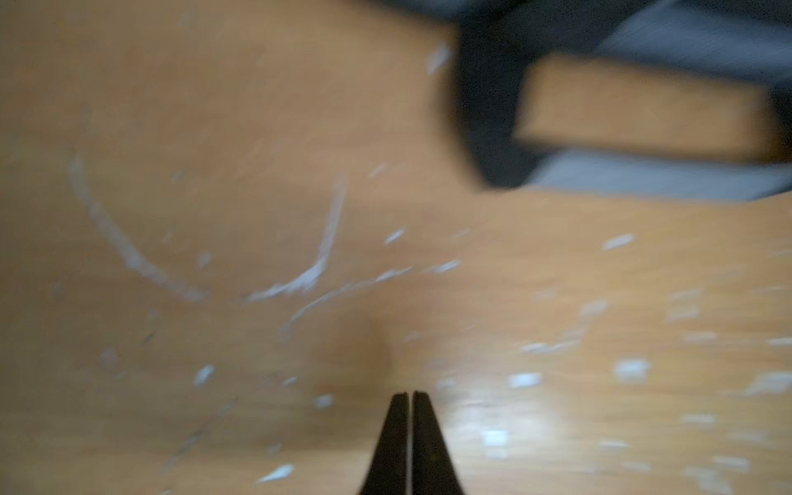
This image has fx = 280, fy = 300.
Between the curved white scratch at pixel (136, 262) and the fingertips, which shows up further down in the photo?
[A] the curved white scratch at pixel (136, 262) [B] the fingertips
[B] the fingertips
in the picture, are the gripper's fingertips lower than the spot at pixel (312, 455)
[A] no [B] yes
[A] no
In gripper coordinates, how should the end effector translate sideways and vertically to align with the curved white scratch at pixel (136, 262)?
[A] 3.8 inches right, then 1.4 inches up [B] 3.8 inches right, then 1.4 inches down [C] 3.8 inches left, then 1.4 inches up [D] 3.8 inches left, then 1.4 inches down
[C] 3.8 inches left, then 1.4 inches up
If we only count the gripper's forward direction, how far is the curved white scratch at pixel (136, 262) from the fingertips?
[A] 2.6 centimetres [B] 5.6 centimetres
[A] 2.6 centimetres
